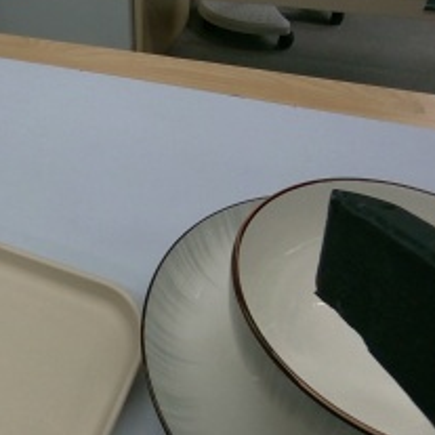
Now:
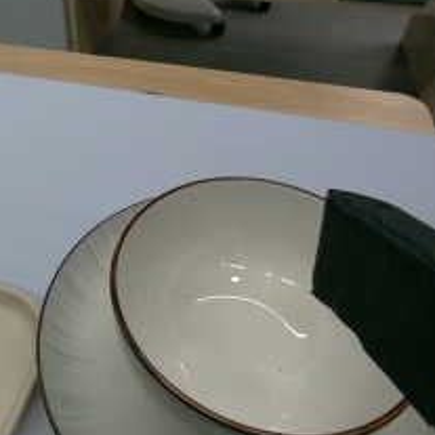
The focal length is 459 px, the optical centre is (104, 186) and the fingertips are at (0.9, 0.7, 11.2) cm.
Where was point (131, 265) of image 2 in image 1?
[247, 262]
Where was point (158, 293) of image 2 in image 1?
[271, 294]
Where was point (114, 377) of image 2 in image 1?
[217, 378]
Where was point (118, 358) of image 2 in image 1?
[227, 357]
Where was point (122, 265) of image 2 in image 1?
[242, 260]
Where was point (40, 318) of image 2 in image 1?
[143, 312]
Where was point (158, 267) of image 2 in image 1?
[271, 268]
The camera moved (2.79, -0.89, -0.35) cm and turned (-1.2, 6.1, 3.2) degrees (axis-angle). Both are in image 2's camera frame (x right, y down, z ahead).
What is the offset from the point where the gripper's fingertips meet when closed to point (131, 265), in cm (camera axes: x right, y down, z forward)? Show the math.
In image 1: (247, 262)
Lens distortion: small
With the camera's turn undone = (247, 262) rotated by (1.2, -6.1, -3.2) degrees = (198, 244)
Parallax in x = 198 - 131 = 67 px
Pixels from centre = 198 - 104 = 94 px
Depth = (focal length × move right - pixels from centre × move ahead) / parallax = (459 × 2.79 - 94 × (-0.35)) / 67 = (1280.61 - (-32.9)) / 67 = 1313.51 / 67 = 19.6 cm
Right of the camera = (x - centre x) × depth / focal length = (131 - 104) × 19.6 / 459 = 1.2 cm
Down from the camera = (y - centre y) × depth / focal length = (265 - 186) × 19.6 / 459 = 3.4 cm
From the fingertips = (right, down, depth) - fingertips = (1.2, 3.4, 19.6) - (0.9, 0.7, 11.2) = (0.3, 2.7, 8.4) cm
Would closing now pinch that exact spot? no
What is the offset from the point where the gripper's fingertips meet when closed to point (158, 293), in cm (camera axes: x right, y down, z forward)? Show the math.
In image 1: (271, 294)
Lens distortion: small
With the camera's turn undone = (271, 294) rotated by (1.2, -6.1, -3.2) degrees = (222, 273)
Parallax in x = 222 - 158 = 64 px
Pixels from centre = 222 - 104 = 118 px
Depth = (focal length × move right - pixels from centre × move ahead) / parallax = (459 × 2.79 - 118 × (-0.35)) / 64 = (1280.61 - (-41.3)) / 64 = 1321.91 / 64 = 20.7 cm
Right of the camera = (x - centre x) × depth / focal length = (158 - 104) × 20.7 / 459 = 2.4 cm
Down from the camera = (y - centre y) × depth / focal length = (293 - 186) × 20.7 / 459 = 4.8 cm
From the fingertips = (right, down, depth) - fingertips = (2.4, 4.8, 20.7) - (0.9, 0.7, 11.2) = (1.5, 4.1, 9.5) cm
Would closing now pinch that exact spot? no
